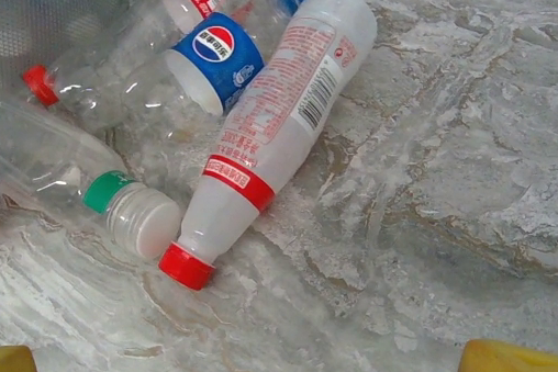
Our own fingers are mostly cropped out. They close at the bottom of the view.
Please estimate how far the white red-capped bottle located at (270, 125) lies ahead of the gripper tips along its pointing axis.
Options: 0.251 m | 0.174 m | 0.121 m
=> 0.174 m
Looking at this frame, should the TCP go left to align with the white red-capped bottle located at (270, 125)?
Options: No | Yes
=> No
